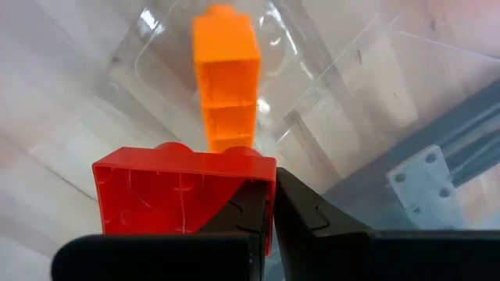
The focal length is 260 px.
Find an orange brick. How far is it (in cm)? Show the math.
Location: (226, 82)
Endpoints: (197, 81), (260, 73)
Apparent span = sqrt((260 - 197)**2 + (81 - 73)**2) = 64 px
True span ~ 3.0 cm
Distance = focal length * true span / apparent span = 260 * 3.0 / 64 = 12.2 cm
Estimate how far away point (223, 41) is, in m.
0.121
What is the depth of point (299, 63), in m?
0.190
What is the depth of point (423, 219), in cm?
25.8
